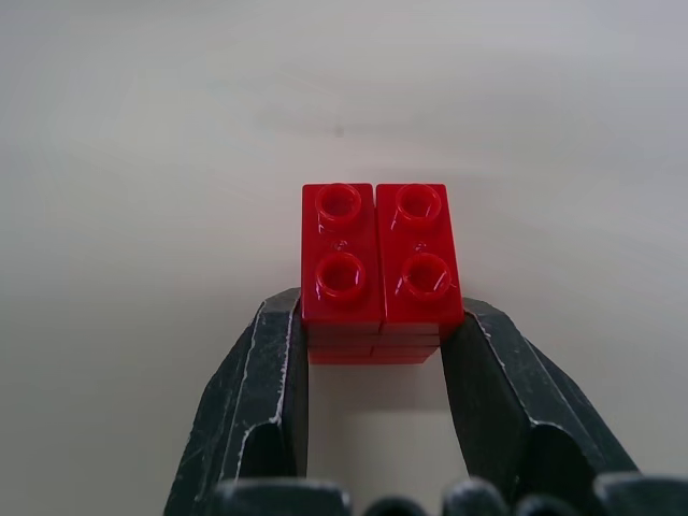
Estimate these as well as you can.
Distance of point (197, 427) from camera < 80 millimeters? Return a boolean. True
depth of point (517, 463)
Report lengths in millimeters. Around 62 millimeters.
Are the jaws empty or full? They are full, with red bricks between them.
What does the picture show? Red studded toy bricks sit between two black gripper jaws above a plain pale surface.
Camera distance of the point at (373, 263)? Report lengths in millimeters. Close to 83 millimeters.
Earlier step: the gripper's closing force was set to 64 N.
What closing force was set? 64 N
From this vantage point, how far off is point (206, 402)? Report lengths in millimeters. Looks like 62 millimeters.
